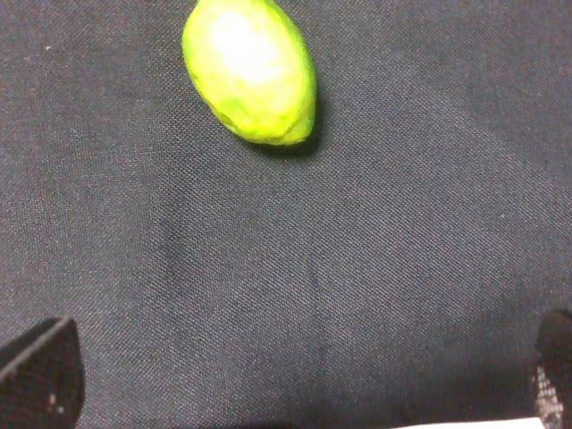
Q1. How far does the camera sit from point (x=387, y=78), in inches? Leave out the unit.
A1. 13.2

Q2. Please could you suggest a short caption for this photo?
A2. Yellow-green fruit on dark fabric

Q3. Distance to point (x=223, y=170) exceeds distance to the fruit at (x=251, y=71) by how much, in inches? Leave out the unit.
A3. 2.3

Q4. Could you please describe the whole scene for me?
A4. A bright yellow-green, oval object that looks like a lime or lemon rests on dark grey woven fabric near the top of the view. Dark shapes, likely the gripper's fingers, poke in at the lower left and lower right corners. A strip of something white is visible along the bottom edge towards the right.

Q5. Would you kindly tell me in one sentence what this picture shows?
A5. The picture shows a yellow-green, citrus-like fruit lying on a dark cloth, with what look like dark gripper fingers at the lower corners.

